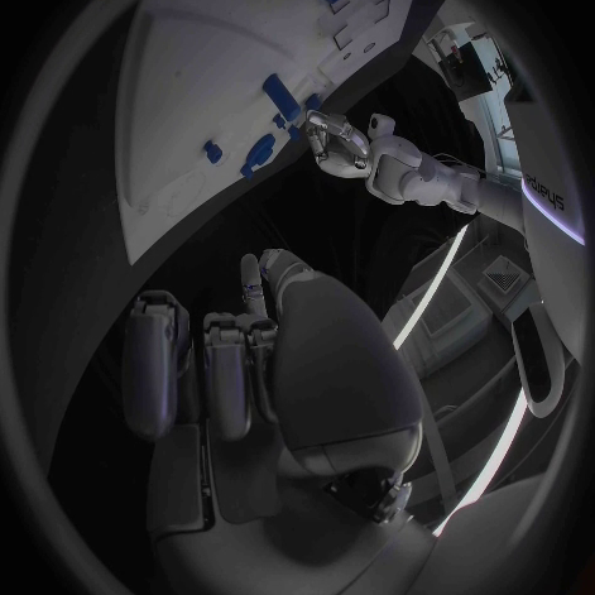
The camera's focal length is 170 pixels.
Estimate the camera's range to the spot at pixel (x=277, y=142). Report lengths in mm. Approx. 302 millimetres
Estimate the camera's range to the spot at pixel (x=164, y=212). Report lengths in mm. Approx. 155 millimetres
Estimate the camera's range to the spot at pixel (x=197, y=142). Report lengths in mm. Approx. 100 millimetres
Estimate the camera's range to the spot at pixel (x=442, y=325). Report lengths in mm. Approx. 1643 millimetres
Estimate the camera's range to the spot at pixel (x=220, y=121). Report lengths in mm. Approx. 103 millimetres
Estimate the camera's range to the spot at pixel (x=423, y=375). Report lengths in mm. Approx. 1655 millimetres
